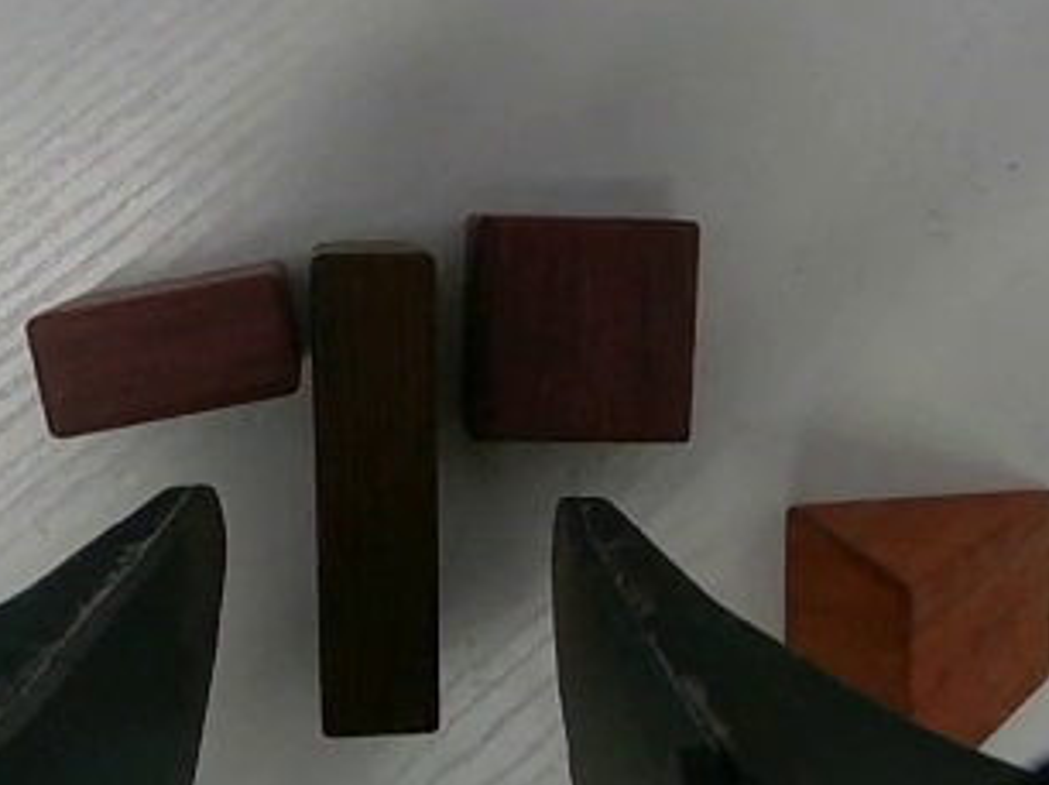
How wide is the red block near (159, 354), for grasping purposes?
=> 0.6 inches
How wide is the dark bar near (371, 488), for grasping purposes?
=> 0.6 inches
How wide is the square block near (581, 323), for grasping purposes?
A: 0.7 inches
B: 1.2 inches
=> B: 1.2 inches
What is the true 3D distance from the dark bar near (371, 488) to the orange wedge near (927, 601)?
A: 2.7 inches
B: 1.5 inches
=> A: 2.7 inches
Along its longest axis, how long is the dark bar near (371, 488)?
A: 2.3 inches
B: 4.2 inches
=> A: 2.3 inches
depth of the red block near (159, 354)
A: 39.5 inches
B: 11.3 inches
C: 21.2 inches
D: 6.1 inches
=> D: 6.1 inches
